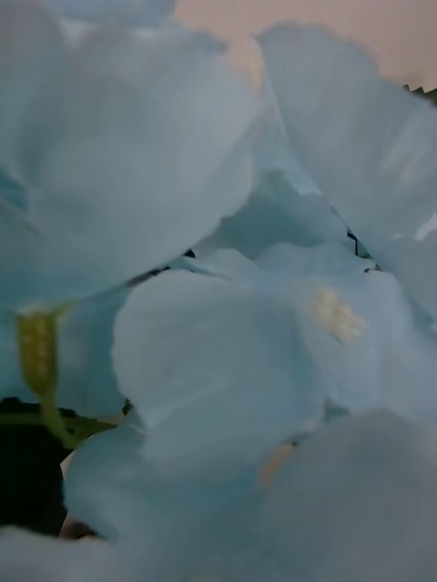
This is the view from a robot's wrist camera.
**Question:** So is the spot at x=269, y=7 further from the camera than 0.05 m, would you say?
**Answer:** yes

